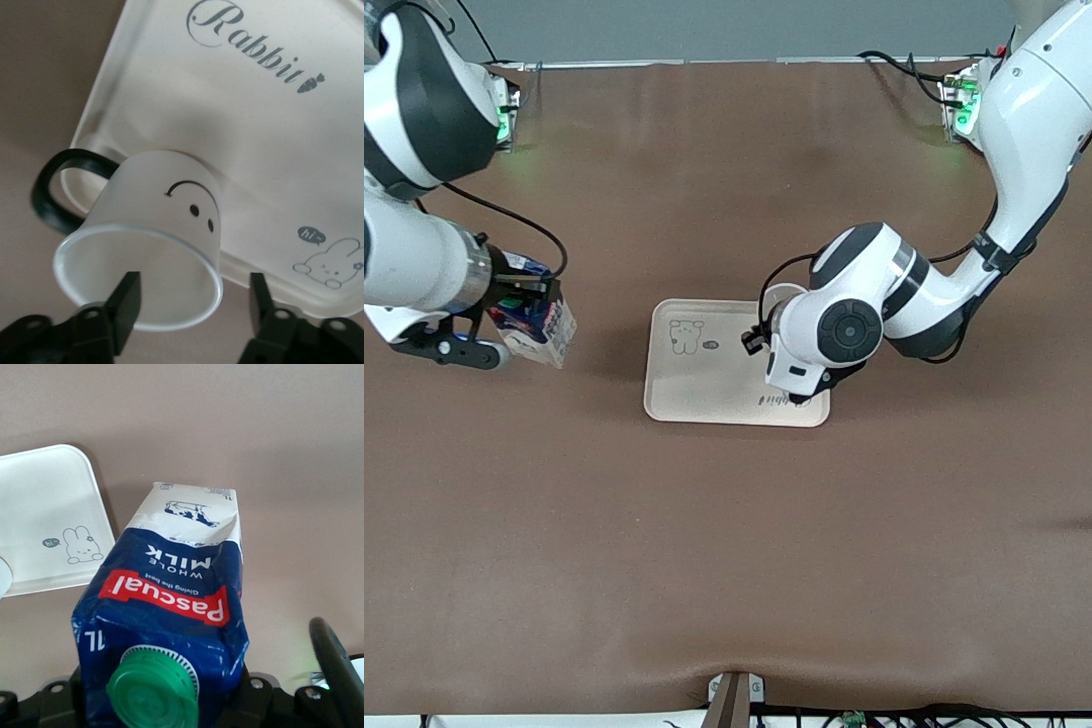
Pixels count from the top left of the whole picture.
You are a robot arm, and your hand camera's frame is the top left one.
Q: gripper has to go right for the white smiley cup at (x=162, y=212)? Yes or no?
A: no
